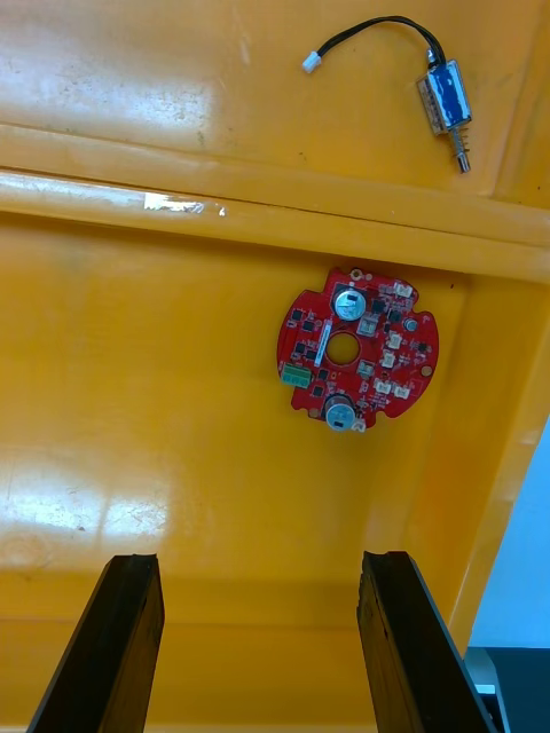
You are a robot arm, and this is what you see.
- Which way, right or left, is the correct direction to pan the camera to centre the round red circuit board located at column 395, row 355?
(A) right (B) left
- (A) right
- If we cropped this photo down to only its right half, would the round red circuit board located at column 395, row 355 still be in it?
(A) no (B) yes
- (B) yes
